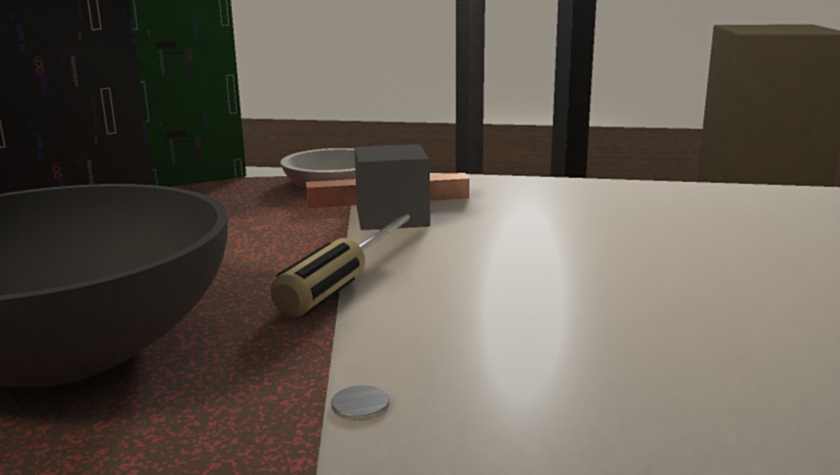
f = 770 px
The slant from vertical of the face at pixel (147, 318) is 27 deg.
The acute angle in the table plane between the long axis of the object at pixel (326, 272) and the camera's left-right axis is 67 deg.
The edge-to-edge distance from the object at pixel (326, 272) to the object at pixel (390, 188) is 0.012m.
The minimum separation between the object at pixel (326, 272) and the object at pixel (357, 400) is 0.058m.
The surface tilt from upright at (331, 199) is 0 deg.
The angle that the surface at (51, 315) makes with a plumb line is 10 deg.
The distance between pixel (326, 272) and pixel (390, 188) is 0.108m.
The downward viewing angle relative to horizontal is 19 deg.
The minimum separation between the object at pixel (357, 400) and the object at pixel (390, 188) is 0.172m.
